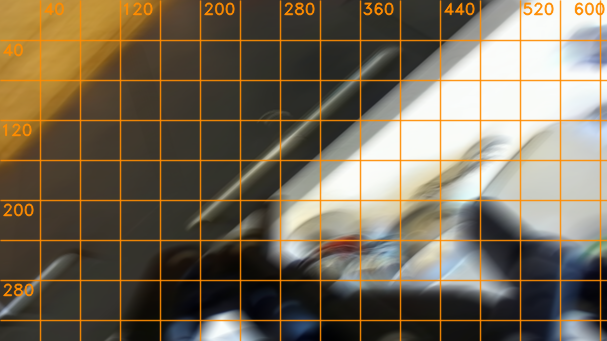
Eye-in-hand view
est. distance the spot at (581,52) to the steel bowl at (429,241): 31.6 cm
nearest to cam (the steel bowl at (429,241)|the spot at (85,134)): the steel bowl at (429,241)
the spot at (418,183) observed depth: 51.0 cm
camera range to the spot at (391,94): 42.1 cm
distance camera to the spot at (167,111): 72.7 cm
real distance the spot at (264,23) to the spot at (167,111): 26.8 cm
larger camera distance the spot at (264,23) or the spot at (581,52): the spot at (264,23)
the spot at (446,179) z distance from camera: 53.1 cm
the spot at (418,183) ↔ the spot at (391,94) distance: 15.4 cm
